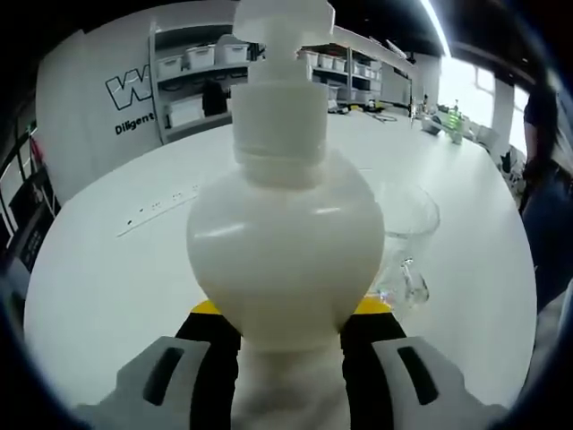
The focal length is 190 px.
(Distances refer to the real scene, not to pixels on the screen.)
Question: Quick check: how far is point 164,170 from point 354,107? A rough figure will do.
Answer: 110 centimetres

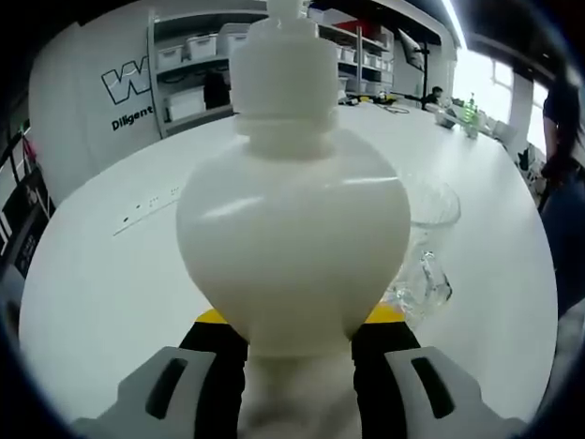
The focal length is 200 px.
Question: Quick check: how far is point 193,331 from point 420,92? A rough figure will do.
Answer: 218 centimetres

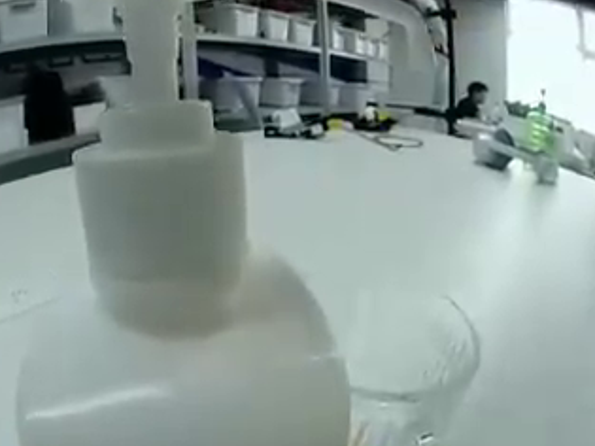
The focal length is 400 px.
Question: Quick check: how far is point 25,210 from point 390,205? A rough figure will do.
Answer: 56 centimetres

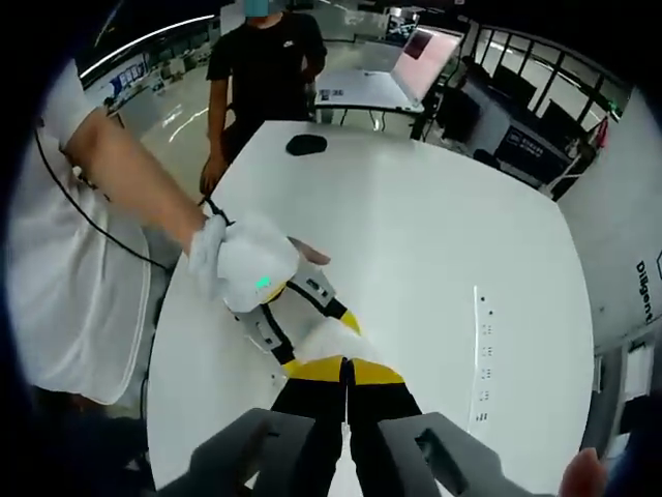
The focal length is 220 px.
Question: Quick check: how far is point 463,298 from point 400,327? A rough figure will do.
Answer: 14 centimetres

